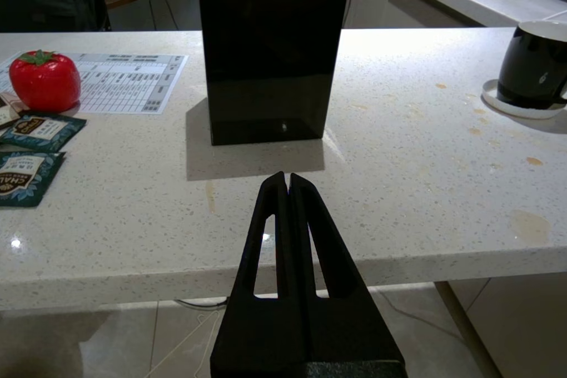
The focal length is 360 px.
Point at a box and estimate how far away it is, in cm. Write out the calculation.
Position in the image: (272, 67)
Edges: (205, 72), (333, 72)
Size in pixels = 333 - 205 = 128 px
Real size: about 13.6 cm
Depth = focal length * real size / size in pixels = 360 * 13.6 / 128 = 38.2 cm
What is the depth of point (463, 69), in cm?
60.3
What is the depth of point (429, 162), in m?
0.407
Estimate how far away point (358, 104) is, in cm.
50.6
